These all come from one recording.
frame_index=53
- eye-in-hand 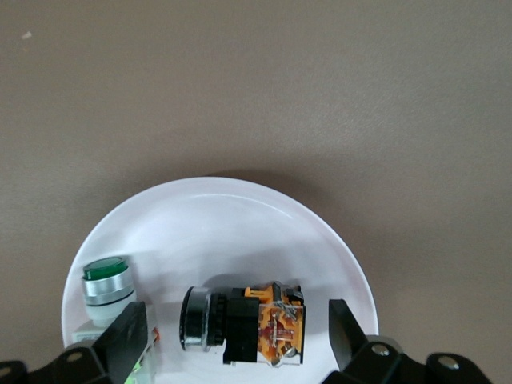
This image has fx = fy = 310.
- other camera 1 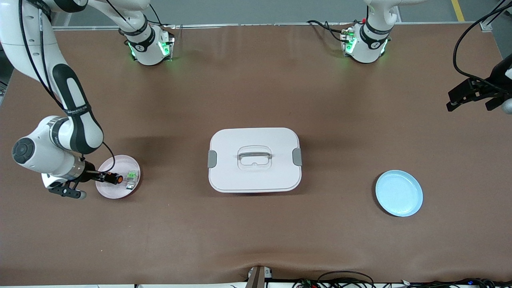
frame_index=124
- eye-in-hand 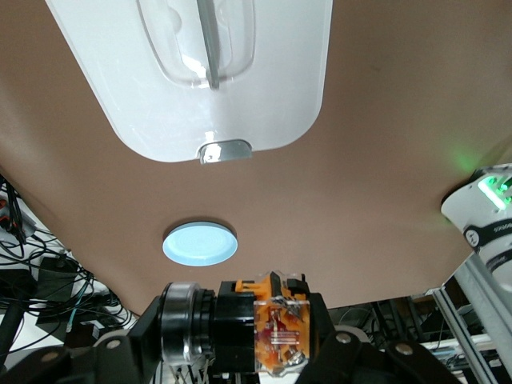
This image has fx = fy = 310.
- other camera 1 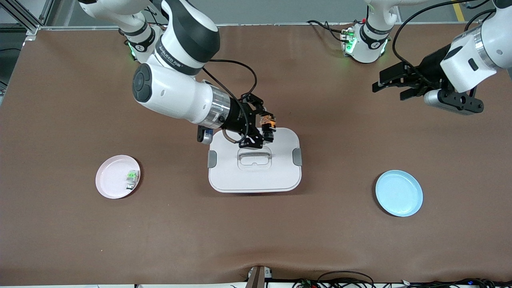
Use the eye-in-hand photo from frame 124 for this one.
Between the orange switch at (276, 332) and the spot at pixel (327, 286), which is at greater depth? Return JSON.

{"estimate": "spot at pixel (327, 286)"}

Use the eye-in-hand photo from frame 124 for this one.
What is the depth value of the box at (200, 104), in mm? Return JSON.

{"estimate_mm": 327}

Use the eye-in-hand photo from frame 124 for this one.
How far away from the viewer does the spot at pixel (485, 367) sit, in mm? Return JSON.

{"estimate_mm": 1101}

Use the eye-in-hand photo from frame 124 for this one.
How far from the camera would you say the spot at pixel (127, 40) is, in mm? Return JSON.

{"estimate_mm": 273}

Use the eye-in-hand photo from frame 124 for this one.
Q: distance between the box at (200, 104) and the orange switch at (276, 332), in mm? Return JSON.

{"estimate_mm": 257}

